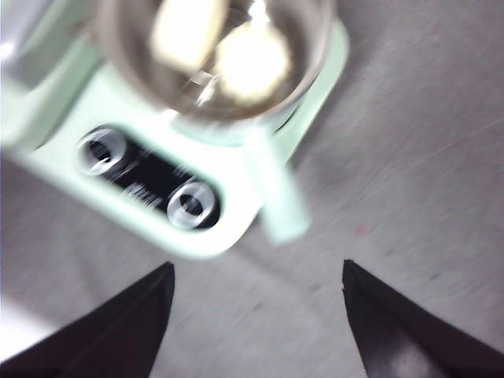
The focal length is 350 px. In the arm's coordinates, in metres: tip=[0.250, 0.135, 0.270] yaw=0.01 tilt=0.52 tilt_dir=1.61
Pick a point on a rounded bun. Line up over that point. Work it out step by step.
Rounded bun: at (253, 63)
Where the gripper would land: (261, 250)
Error right in the picture ~ -0.008 m
Error up in the picture ~ 0.136 m
Picture right, in the arm's axes = (cos(yaw), sin(yaw)) = (cos(0.01), sin(0.01)) = (1.000, 0.010)
Picture up, in the arm's axes = (-sin(yaw), cos(yaw)) = (-0.010, 1.000)
Move = error right * picture right + error up * picture up = -0.008 * (1.000, 0.010) + 0.136 * (-0.010, 1.000) = (-0.009, 0.136) m
New position = tip + move = (0.250, 0.135) + (-0.009, 0.136) = (0.241, 0.271) m
Length of the move = sqrt((-0.009)**2 + 0.136**2) = 0.136 m
Lined up to begin with (within 0.02 m)? 0.136 >= 0.02, so no
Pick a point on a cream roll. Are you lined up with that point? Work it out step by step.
Cream roll: at (185, 31)
Where the gripper would land: (261, 250)
Error right in the picture ~ -0.055 m
Error up in the picture ~ 0.157 m
Picture right, in the arm's axes = (cos(yaw), sin(yaw)) = (cos(0.01), sin(0.01)) = (1.000, 0.010)
Picture up, in the arm's axes = (-sin(yaw), cos(yaw)) = (-0.010, 1.000)
Move = error right * picture right + error up * picture up = -0.055 * (1.000, 0.010) + 0.157 * (-0.010, 1.000) = (-0.057, 0.156) m
New position = tip + move = (0.250, 0.135) + (-0.057, 0.156) = (0.193, 0.291) m
Length of the move = sqrt((-0.057)**2 + 0.156**2) = 0.166 m
Lined up (within 0.02 m)? 0.166 >= 0.02, so no
